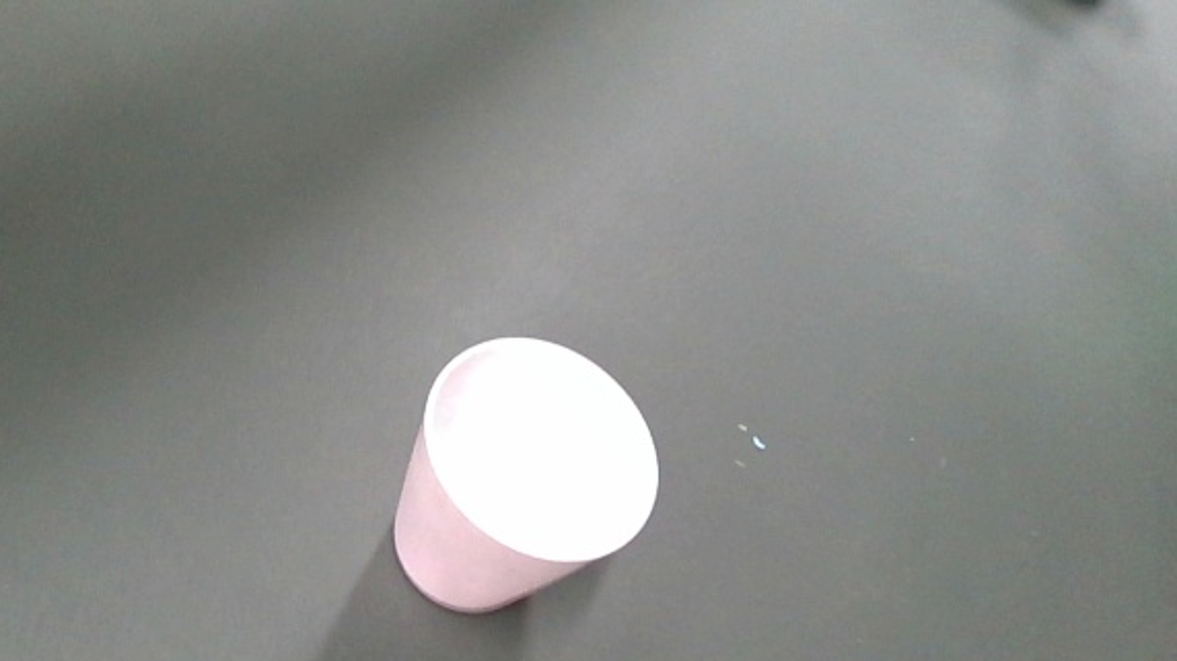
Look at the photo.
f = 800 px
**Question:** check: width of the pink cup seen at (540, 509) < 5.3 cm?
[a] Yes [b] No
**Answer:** b

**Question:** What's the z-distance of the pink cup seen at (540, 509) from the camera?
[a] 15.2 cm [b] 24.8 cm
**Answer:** b

